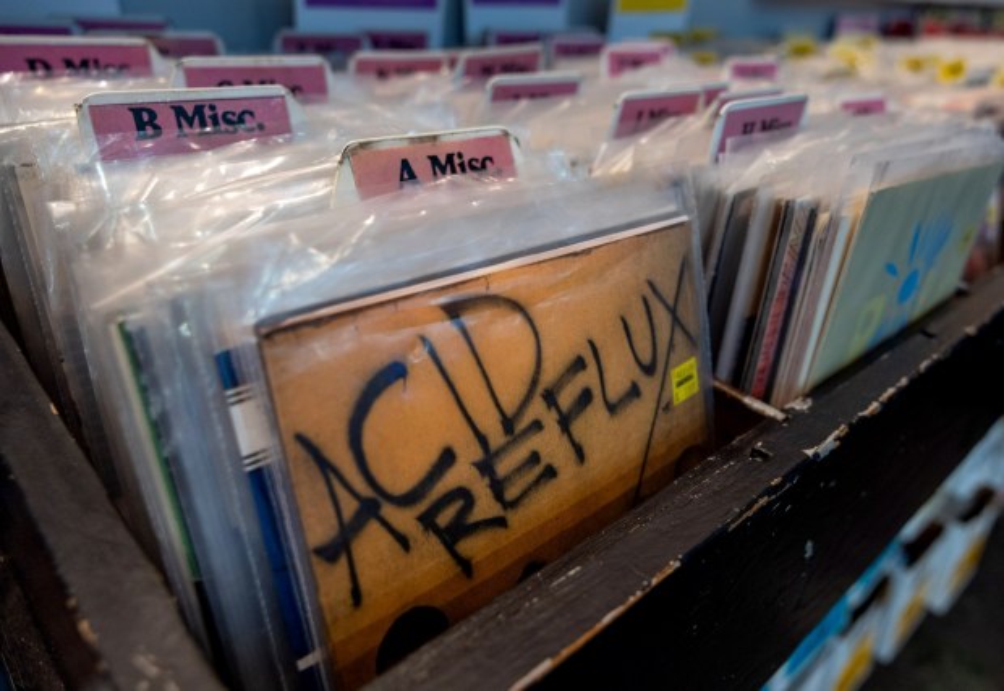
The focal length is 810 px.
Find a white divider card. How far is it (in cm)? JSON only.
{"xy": [183, 120], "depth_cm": 35.6}
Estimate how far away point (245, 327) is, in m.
0.262
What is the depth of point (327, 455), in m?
0.276
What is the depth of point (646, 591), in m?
0.281
